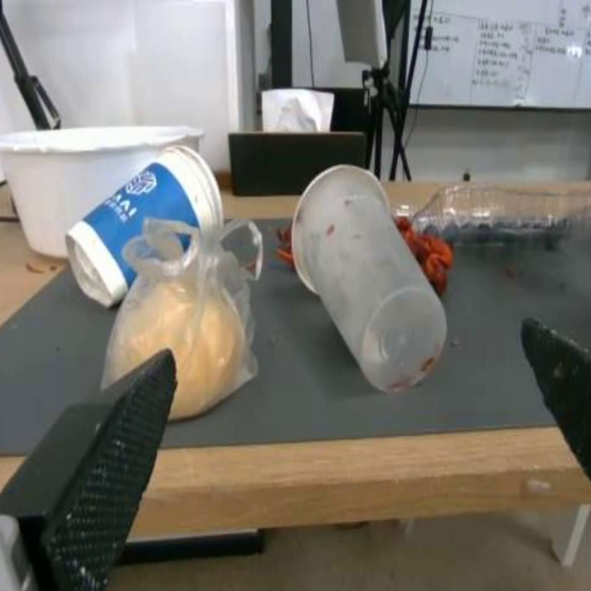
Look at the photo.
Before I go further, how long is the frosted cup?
approximately 14.9 cm

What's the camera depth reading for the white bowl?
approximately 39.7 cm

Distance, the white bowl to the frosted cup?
approximately 31.1 cm

